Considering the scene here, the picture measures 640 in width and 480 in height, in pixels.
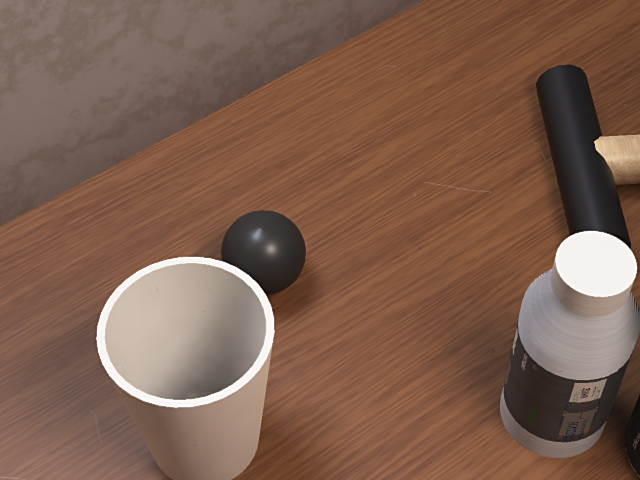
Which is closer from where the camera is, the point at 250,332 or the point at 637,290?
the point at 250,332

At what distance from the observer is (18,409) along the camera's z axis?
21.88 inches

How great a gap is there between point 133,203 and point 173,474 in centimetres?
15.7

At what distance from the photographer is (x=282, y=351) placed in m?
0.573

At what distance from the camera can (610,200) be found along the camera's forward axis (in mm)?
592

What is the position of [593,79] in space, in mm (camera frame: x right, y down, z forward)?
(148, -87, 673)

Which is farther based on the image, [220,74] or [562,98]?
[220,74]

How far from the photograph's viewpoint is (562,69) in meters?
0.641

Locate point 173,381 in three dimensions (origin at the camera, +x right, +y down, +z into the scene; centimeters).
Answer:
(-6.4, 6.2, 54.3)

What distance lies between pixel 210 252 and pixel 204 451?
13.6 centimetres

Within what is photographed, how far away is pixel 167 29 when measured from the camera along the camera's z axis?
3.291ft

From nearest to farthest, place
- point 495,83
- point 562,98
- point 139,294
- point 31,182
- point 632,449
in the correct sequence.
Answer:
point 139,294 → point 632,449 → point 562,98 → point 495,83 → point 31,182

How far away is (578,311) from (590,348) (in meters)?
0.018

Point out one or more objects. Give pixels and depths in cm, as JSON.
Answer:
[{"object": "ball", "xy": [265, 249], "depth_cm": 56.2}, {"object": "hammer", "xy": [586, 154], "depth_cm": 60.7}]

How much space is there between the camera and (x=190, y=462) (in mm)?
506

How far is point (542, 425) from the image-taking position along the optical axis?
520 millimetres

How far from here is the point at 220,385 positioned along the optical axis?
0.550 m

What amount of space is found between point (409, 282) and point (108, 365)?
18.0cm
